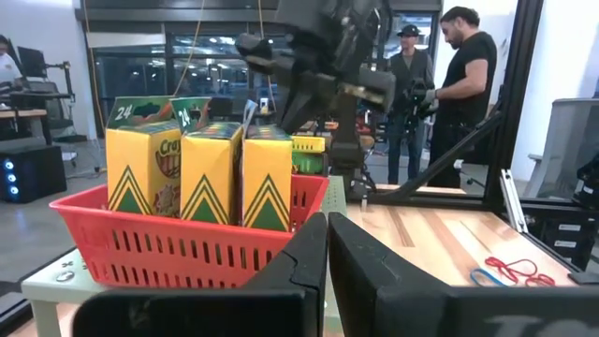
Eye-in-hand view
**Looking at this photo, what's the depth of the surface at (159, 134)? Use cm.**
I'd say 18.2 cm.

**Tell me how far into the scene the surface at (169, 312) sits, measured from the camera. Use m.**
Estimated at 0.035 m.

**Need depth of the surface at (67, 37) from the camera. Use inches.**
178.2 in or so.

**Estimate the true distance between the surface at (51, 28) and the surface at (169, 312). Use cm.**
Around 598.1 cm.

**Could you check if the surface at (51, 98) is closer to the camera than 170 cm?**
Nope

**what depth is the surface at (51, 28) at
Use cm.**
Somewhere near 432.9 cm.

